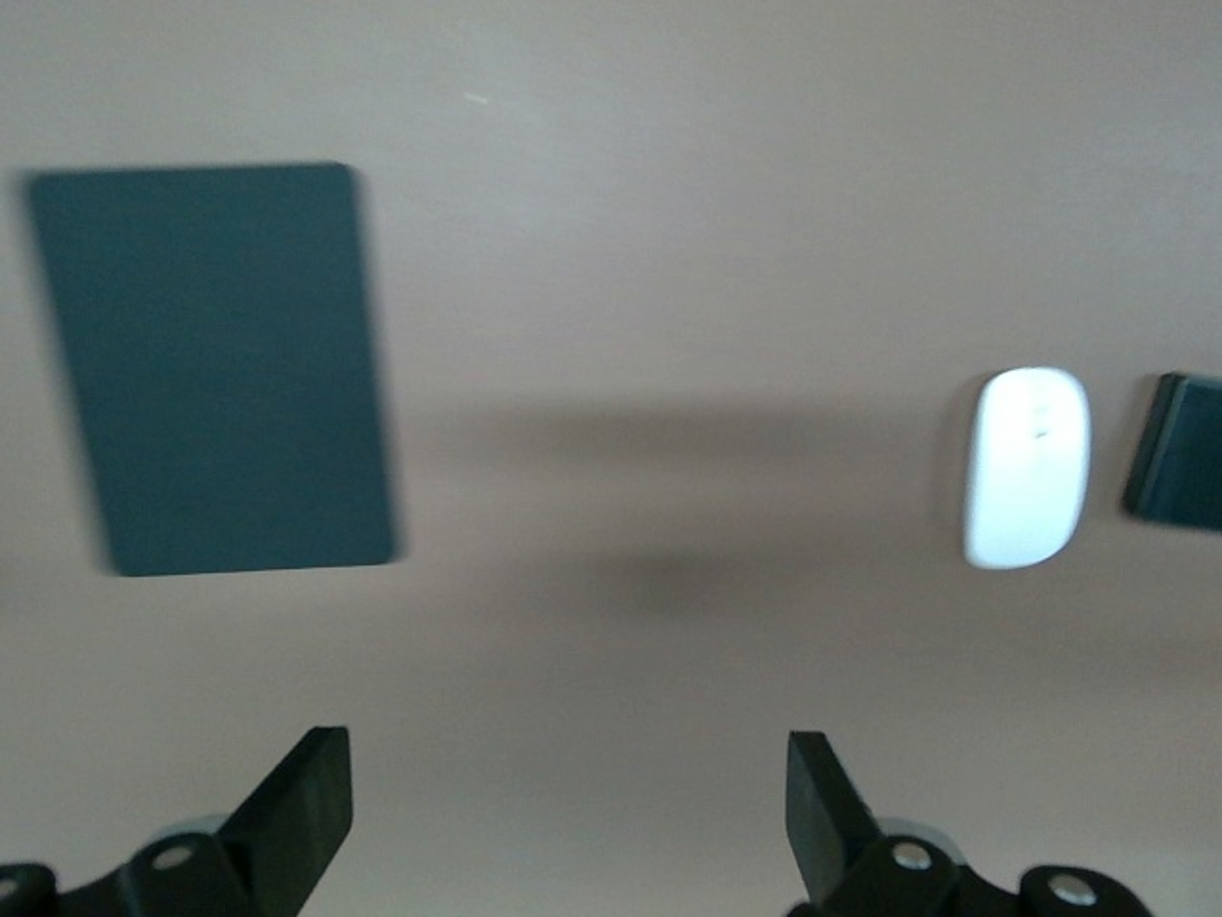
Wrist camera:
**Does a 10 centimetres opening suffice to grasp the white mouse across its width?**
Yes

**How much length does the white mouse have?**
Approximately 11.2 centimetres.

